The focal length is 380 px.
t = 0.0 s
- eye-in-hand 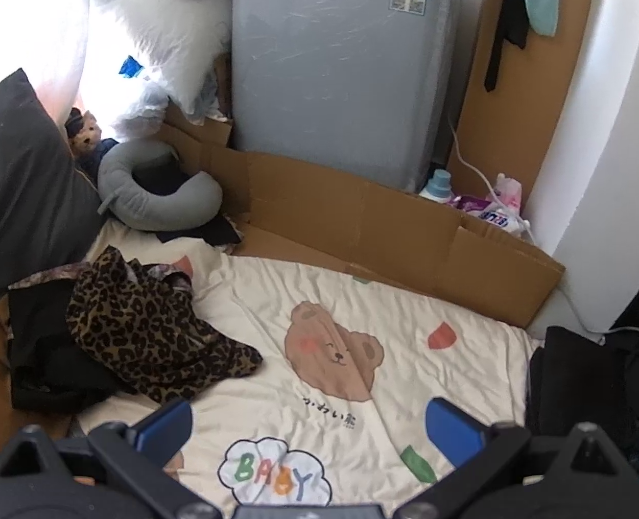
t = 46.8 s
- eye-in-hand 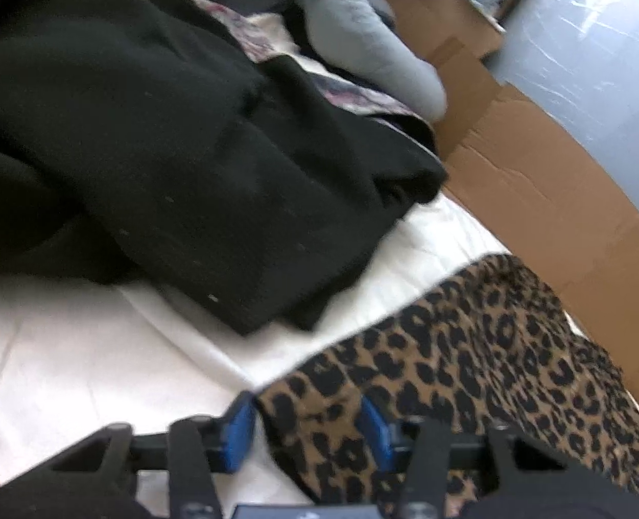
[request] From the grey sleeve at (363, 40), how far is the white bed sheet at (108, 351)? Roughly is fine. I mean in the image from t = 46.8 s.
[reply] 42 centimetres
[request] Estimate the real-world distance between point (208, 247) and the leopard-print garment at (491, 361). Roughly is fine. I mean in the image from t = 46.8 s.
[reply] 22 centimetres
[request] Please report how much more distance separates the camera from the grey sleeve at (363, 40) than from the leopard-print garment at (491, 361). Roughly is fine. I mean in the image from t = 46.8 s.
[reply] 13 centimetres
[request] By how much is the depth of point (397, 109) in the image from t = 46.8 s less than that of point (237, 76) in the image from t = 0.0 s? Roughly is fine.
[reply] 45 centimetres
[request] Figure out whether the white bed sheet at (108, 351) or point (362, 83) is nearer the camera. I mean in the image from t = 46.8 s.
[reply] the white bed sheet at (108, 351)
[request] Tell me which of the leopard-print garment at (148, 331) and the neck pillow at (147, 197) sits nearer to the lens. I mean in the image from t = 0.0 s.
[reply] the leopard-print garment
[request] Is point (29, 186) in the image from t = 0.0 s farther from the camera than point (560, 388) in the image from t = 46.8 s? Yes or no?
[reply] yes
